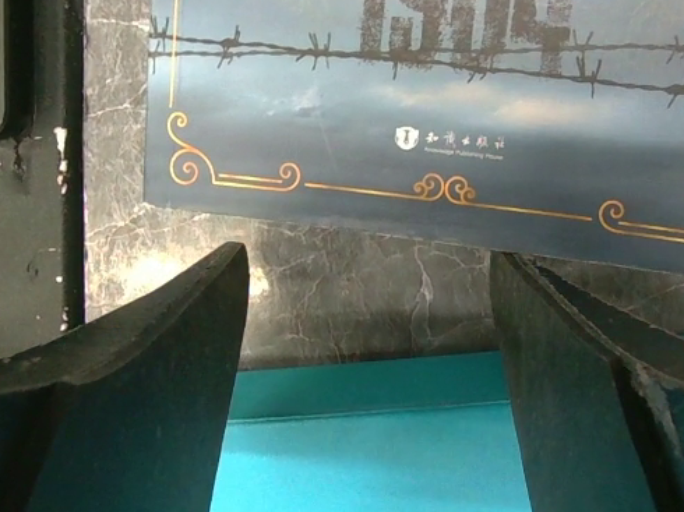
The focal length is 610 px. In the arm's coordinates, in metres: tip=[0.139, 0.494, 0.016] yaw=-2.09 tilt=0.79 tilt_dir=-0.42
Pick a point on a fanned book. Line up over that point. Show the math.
Fanned book: pixel (499, 46)
Spot straight below the gripper: (372, 245)
Error right in the picture ≈ 0.029 m
Error up in the picture ≈ 0.048 m
Picture right, in the arm's axes = (cos(yaw), sin(yaw)) = (cos(-2.09), sin(-2.09)) = (-0.496, -0.868)
Picture up, in the arm's axes = (-sin(yaw), cos(yaw)) = (0.868, -0.496)
Move = error right × picture right + error up × picture up = 0.029 × (-0.496, -0.868) + 0.048 × (0.868, -0.496) = (0.027, -0.049) m
Goal = tip + move = (0.139, 0.494) + (0.027, -0.049) = (0.166, 0.445) m
Distance to move = √(0.027² + (-0.049)²) = 0.056 m
Already lined up (within 0.02 m)? 0.056 ≥ 0.02, so no
